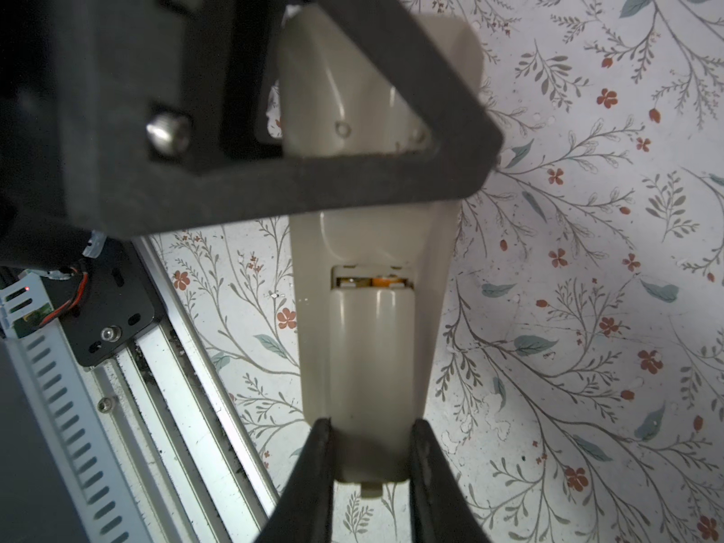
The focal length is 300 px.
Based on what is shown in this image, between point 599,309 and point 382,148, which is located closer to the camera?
point 382,148

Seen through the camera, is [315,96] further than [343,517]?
No

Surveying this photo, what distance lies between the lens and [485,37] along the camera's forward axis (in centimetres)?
25.8

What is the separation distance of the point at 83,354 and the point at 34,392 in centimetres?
5.4

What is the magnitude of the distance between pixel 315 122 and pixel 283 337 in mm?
196

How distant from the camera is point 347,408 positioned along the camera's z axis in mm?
81

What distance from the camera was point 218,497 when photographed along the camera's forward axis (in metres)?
0.23

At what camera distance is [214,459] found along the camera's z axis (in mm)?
233

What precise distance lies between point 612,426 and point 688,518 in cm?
7.0

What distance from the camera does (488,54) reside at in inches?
10.07

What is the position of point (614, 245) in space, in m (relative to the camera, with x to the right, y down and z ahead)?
(0.196, -0.019, 0.228)

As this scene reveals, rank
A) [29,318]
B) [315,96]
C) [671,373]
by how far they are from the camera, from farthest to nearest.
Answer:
[29,318], [671,373], [315,96]

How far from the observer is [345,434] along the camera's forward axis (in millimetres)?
82

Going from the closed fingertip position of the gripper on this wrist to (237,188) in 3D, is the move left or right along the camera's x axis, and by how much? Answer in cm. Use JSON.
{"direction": "left", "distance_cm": 2.7}

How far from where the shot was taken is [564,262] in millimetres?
230

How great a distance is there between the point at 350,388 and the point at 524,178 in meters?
0.23

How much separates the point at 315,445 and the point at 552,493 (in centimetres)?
22.1

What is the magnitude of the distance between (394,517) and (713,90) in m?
0.40

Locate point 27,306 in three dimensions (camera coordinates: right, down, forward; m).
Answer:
(-0.275, 0.026, 0.260)

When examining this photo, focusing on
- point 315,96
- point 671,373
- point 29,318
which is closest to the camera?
point 315,96

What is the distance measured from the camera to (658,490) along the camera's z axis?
20.6 cm

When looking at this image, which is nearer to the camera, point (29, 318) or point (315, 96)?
point (315, 96)

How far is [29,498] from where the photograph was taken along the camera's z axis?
0.24m

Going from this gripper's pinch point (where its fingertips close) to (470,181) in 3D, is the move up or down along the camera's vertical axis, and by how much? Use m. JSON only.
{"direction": "up", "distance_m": 0.069}

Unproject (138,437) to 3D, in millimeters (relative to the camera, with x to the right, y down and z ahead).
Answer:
(-168, 117, 238)

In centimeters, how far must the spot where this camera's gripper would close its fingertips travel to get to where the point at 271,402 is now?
16.2

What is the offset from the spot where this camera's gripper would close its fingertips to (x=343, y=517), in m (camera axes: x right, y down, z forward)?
(-0.015, 0.116, 0.125)
